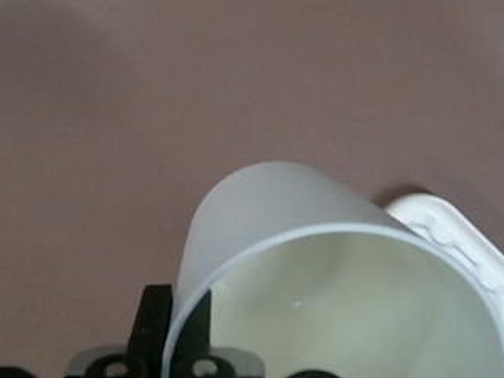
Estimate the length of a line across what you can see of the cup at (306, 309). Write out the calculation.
Physical size ≈ 7.0 cm
Opposite edges: (174, 310), (496, 308)
Size in the image = √((496 - 174)² + (310 - 308)²) = 322 px
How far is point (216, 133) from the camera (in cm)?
41.5
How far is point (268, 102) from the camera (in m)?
0.42
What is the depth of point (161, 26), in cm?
40.8
